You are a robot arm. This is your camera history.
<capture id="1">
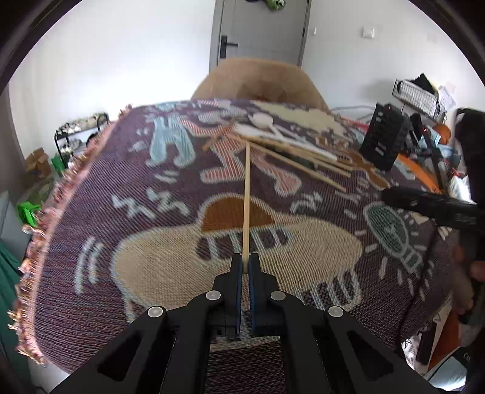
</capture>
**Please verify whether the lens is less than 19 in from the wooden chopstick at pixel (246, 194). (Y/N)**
Y.

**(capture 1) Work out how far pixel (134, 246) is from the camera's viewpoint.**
About 5.4 in.

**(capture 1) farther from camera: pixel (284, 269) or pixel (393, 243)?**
Pixel (393, 243).

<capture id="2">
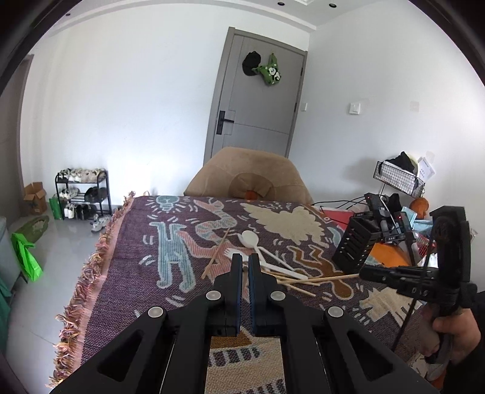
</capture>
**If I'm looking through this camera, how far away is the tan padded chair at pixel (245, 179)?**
About 33.7 in.

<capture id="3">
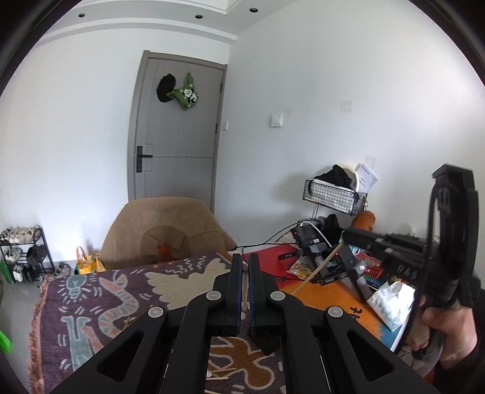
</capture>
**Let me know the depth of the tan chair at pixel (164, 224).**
About 28.7 in.

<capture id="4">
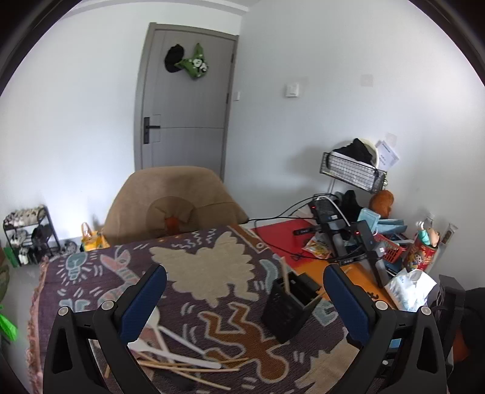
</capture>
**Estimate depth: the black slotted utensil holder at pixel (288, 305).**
About 10.1 in.

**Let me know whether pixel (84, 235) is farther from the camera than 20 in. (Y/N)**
Y.

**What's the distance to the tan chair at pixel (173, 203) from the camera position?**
About 27.4 in.

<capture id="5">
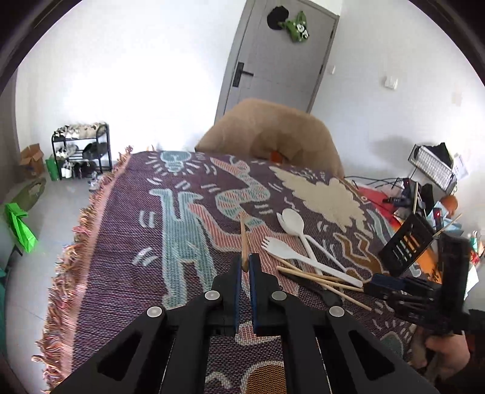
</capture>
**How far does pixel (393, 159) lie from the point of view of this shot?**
About 31.2 in.

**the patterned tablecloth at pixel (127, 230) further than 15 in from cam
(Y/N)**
N.

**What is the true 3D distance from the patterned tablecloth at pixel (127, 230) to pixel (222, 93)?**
About 60.3 in.

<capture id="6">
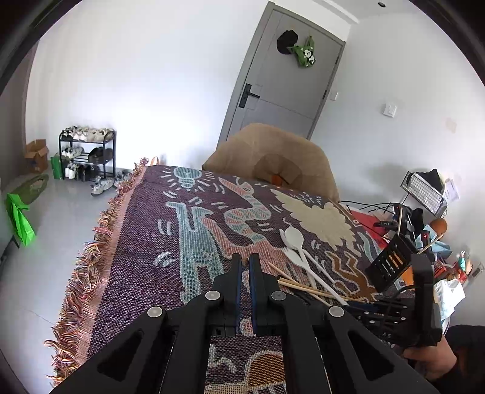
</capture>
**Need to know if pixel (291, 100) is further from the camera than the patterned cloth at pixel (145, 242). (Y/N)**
Y.

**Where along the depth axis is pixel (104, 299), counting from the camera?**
About 6.4 in.

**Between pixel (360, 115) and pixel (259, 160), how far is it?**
About 41.9 in.

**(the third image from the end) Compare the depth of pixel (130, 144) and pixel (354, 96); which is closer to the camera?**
Pixel (354, 96).

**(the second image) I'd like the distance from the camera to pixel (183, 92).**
About 55.4 in.

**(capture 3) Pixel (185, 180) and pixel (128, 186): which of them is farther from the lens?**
Pixel (185, 180).

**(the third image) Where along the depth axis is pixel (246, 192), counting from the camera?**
About 57.7 in.

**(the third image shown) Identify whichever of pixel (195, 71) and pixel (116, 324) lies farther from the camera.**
Pixel (195, 71).

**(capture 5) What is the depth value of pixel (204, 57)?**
About 43.9 in.

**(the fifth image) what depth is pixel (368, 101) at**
About 35.9 in.

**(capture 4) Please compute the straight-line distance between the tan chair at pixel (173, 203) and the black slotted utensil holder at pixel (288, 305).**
About 23.0 in.

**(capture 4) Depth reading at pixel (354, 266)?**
About 19.9 in.

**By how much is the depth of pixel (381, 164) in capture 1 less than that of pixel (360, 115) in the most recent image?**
32.1 in.

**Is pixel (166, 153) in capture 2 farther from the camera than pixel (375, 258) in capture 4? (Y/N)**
Y.

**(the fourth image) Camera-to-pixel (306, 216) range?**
About 30.3 in.

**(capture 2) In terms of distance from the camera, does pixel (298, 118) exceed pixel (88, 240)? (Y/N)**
Y.

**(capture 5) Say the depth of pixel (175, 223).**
About 10.4 in.

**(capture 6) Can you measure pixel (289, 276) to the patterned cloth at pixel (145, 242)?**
About 9.6 in.

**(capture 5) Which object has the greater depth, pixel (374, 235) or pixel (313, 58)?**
Pixel (313, 58).

